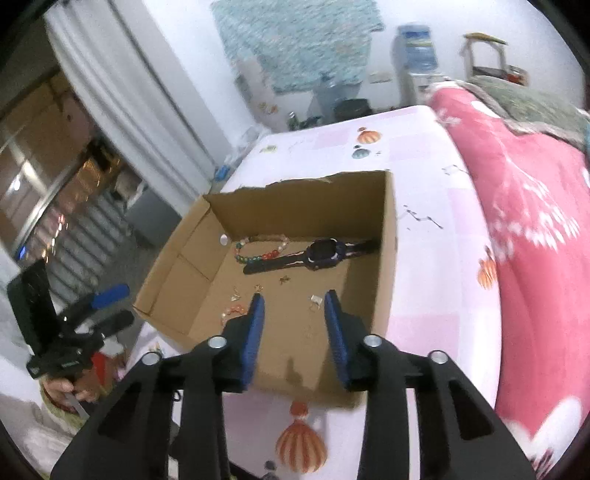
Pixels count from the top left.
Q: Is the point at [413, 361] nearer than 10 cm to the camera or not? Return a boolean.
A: True
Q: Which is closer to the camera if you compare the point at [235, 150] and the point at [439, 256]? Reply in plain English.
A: It looks like the point at [439, 256] is nearer.
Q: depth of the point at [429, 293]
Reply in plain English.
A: Estimated at 21.8 cm.
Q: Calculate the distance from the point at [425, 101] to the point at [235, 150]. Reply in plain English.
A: I get 148.7 cm.
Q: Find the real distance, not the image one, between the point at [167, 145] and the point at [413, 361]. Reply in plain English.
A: 164.6 cm
